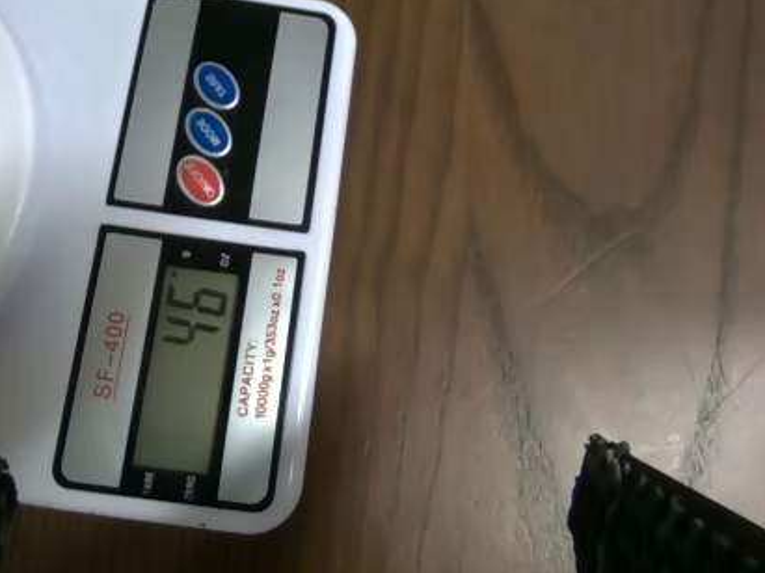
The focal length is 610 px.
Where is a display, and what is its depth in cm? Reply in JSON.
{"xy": [194, 317], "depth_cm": 16.0}
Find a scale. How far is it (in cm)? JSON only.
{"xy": [88, 332], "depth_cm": 15.8}
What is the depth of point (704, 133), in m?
0.180
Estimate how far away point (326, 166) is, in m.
0.171
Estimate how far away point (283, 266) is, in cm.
16.4
